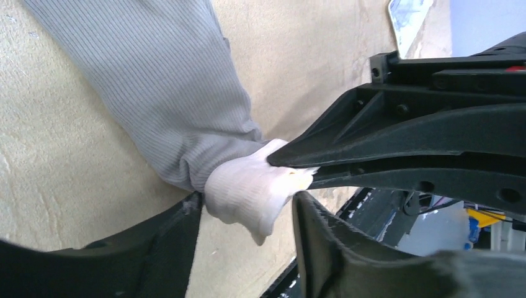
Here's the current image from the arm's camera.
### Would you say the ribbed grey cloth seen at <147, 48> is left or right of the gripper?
Left

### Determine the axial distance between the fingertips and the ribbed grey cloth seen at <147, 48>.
0.04 meters

